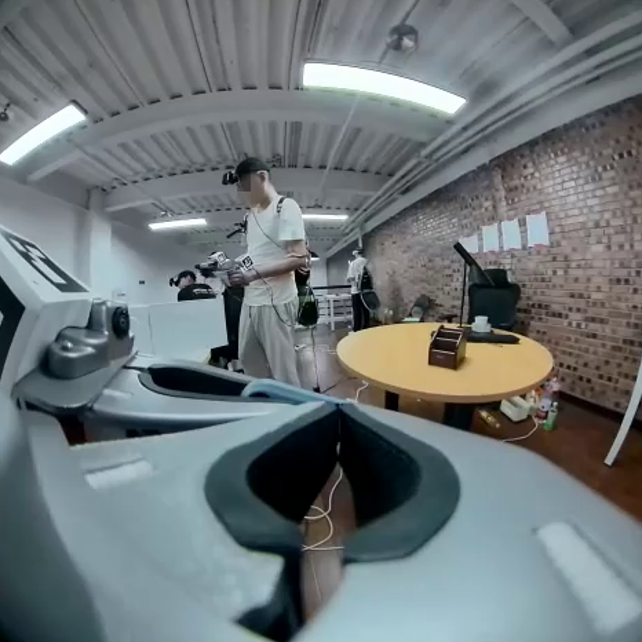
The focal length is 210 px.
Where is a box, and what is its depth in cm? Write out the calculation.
Pixel: (449, 347)
Opposite edges: (429, 343), (465, 348)
Size in pixels = sqrt((465 - 429)^2 + (348 - 343)^2) = 36 px
Actual size: about 12.9 cm
Depth = focal length * actual size / size in pixels = 210 * 12.9 / 36 = 75.2 cm
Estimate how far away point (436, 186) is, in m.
2.687
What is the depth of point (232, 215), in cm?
435.8
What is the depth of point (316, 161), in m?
2.949
